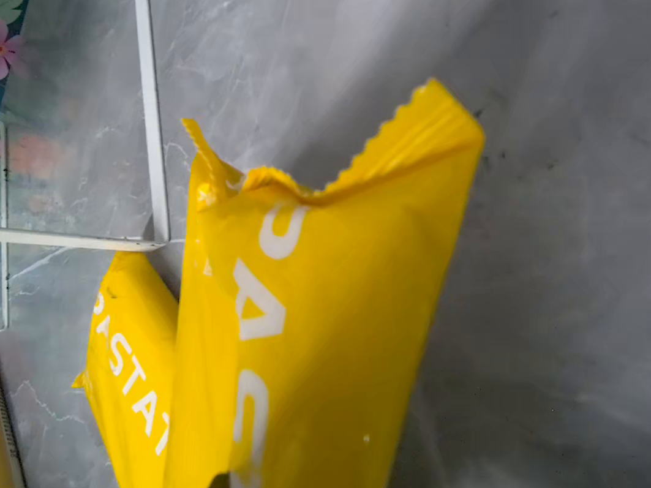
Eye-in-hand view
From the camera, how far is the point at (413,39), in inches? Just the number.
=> 5.0
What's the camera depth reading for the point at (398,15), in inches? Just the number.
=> 5.1
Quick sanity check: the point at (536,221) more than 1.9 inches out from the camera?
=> Yes
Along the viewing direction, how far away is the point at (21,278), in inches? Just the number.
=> 13.4
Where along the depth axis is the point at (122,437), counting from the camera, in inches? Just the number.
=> 6.6
